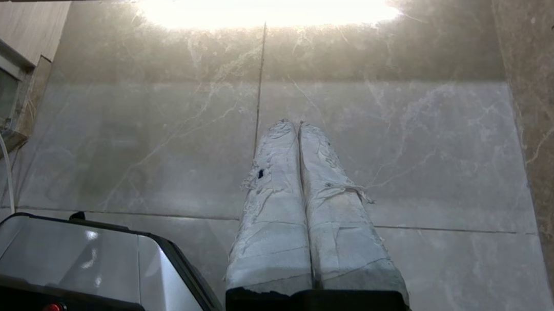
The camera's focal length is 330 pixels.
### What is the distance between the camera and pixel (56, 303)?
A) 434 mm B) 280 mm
A

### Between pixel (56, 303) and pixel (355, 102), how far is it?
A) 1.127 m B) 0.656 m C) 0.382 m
B

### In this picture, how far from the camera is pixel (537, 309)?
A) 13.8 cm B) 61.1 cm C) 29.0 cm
B

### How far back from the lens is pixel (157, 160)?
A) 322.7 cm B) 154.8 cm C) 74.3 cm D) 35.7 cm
C

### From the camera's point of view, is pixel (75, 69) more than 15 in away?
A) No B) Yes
B

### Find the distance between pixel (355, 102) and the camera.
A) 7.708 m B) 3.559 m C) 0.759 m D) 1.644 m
C

